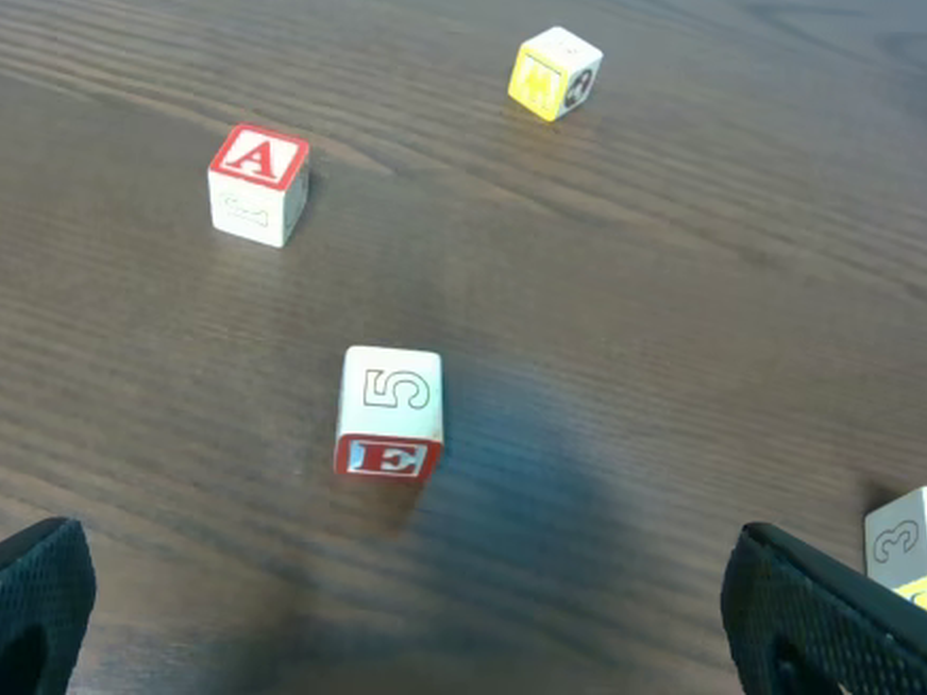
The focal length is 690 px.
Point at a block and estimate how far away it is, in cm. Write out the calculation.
Location: (390, 421)
Edge pixels: (386, 477), (398, 350)
Size in the image = √((398 − 386)² + (477 − 350)²) = 128 px
Actual size ≈ 3.9 cm
Depth = focal length × actual size / size in the image = 690 × 3.9 / 128 = 21.0 cm
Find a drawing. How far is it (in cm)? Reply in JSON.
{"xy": [900, 536], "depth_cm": 21.7}
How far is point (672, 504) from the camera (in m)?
0.231
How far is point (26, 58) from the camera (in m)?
0.317
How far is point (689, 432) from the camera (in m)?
0.249
